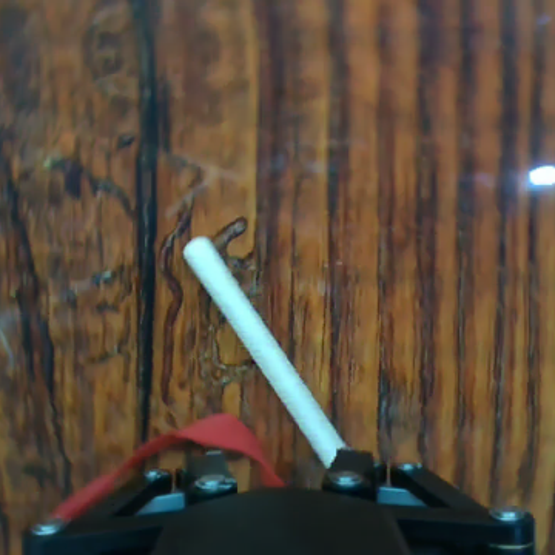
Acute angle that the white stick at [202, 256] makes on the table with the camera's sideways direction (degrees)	57 deg
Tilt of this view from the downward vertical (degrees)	12 deg
